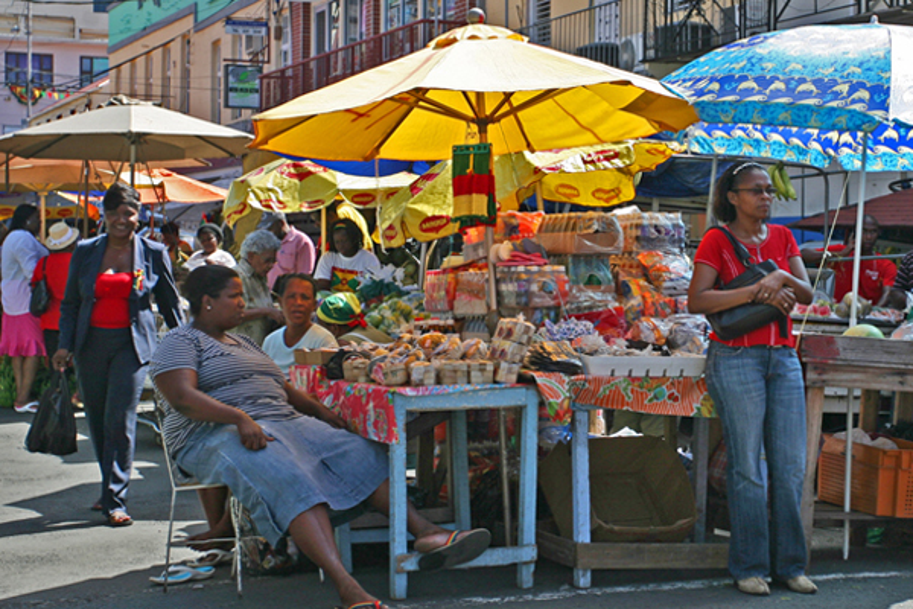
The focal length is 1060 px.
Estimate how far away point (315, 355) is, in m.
5.389
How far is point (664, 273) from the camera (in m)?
6.445
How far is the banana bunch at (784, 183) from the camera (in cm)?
742.2
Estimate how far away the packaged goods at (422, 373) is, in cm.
460.9
